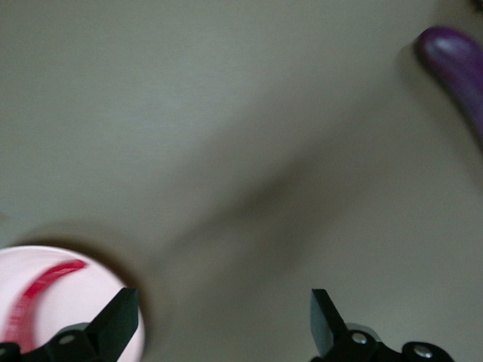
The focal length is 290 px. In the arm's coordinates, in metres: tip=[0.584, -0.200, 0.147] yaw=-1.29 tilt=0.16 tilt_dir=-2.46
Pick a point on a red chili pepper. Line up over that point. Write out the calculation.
Red chili pepper: pixel (19, 331)
Spot straight below the gripper: (225, 209)
Gap right in the picture ≈ -0.226 m
Gap up in the picture ≈ -0.124 m
Picture right, in the arm's axes = (cos(yaw), sin(yaw)) = (cos(-1.29), sin(-1.29)) = (0.277, -0.961)
Picture up, in the arm's axes = (-sin(yaw), cos(yaw)) = (0.961, 0.277)
Move = gap right × picture right + gap up × picture up = -0.226 × (0.277, -0.961) + (-0.124) × (0.961, 0.277) = (-0.182, 0.183) m
Goal = tip + move = (0.584, -0.200) + (-0.182, 0.183) = (0.402, -0.017) m
Distance to move = √((-0.182)² + 0.183²) = 0.258 m
Lined up to begin with (within 0.02 m)? 0.258 ≥ 0.02, so no
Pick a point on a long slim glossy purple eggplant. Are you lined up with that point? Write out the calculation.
Long slim glossy purple eggplant: pixel (447, 52)
Spot straight below the gripper: (225, 209)
Gap right in the picture ≈ 0.208 m
Gap up in the picture ≈ 0.152 m
Picture right, in the arm's axes = (cos(yaw), sin(yaw)) = (cos(-1.29), sin(-1.29)) = (0.277, -0.961)
Picture up, in the arm's axes = (-sin(yaw), cos(yaw)) = (0.961, 0.277)
Move = gap right × picture right + gap up × picture up = 0.208 × (0.277, -0.961) + 0.152 × (0.961, 0.277) = (0.204, -0.158) m
Goal = tip + move = (0.584, -0.200) + (0.204, -0.158) = (0.788, -0.358) m
Distance to move = √(0.204² + (-0.158)²) = 0.258 m
Lined up (within 0.02 m)? 0.258 ≥ 0.02, so no
